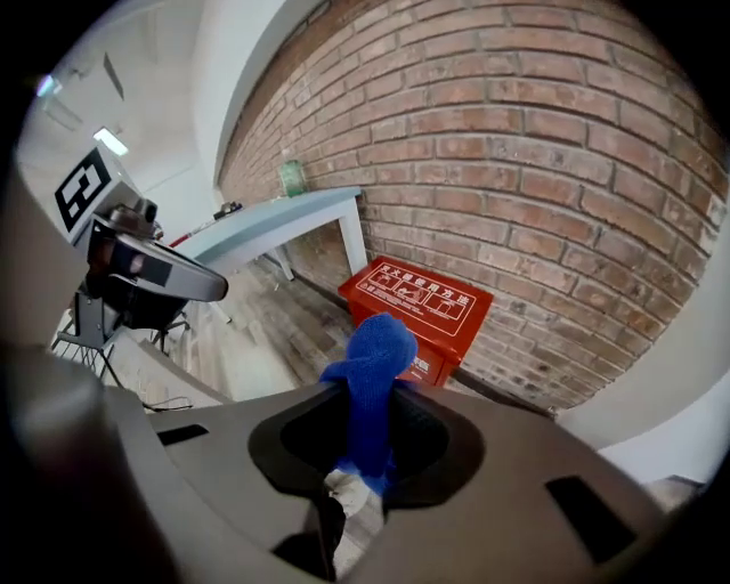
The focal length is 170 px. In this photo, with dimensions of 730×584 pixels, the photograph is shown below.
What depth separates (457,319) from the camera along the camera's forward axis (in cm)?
33.4

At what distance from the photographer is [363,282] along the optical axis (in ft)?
1.59

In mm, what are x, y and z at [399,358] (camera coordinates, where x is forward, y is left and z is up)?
(98, -18, -39)

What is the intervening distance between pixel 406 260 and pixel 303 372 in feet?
2.62

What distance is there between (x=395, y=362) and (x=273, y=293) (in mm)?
1720

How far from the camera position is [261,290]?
64.33 inches

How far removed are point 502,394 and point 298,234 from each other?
94.1 cm

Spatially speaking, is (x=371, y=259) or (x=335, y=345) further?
(x=335, y=345)

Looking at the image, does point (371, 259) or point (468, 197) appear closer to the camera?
point (468, 197)

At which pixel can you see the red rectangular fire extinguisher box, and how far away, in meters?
(419, 300), 0.395 meters

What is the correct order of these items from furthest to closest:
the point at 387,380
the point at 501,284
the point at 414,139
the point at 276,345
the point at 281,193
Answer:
the point at 276,345 > the point at 281,193 > the point at 501,284 > the point at 414,139 > the point at 387,380

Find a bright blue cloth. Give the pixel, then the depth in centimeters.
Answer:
[373, 368], 8.9 centimeters

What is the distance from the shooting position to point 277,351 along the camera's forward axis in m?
1.02

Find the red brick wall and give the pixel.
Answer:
(549, 159)

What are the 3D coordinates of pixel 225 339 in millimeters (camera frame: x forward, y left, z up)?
(1183, 1205, -392)

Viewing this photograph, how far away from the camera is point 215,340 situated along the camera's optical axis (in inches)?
46.93

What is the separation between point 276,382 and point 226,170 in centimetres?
266.9

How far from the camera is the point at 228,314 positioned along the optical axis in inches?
57.01

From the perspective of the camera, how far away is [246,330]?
4.020 ft

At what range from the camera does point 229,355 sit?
104.7 centimetres
